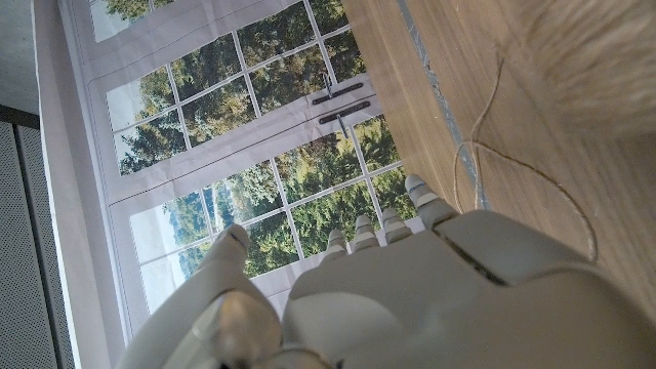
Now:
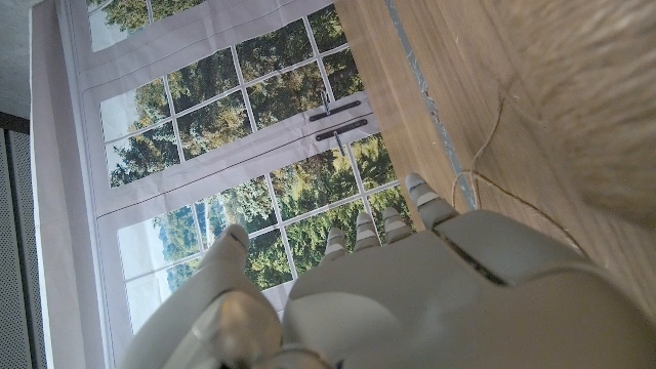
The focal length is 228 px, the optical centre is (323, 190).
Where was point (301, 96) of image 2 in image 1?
[304, 80]
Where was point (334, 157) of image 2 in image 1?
[338, 139]
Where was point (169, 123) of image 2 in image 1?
[174, 111]
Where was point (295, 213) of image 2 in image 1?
[301, 196]
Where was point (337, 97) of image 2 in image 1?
[339, 80]
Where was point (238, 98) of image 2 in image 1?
[241, 84]
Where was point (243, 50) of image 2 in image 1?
[244, 35]
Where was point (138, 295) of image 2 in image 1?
[153, 278]
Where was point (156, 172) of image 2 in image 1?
[163, 160]
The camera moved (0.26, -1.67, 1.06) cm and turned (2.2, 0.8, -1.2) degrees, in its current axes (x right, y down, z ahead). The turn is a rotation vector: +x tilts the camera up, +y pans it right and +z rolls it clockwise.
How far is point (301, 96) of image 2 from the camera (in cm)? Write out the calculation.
Match in image 1: (304, 80)
Lens distortion: small, but non-square pixels can throw off triangulation
Depth by eye ≈ 55.4 cm
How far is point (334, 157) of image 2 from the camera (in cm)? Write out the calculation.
Match in image 1: (338, 139)
Lens distortion: small
With the camera's turn undone = (338, 139) rotated by (-2.2, -0.8, 1.2) degrees = (336, 148)
Disparity in y = 148 − 157 = -9 px, too small to triangulate
Depth by eye ≈ 52.8 cm
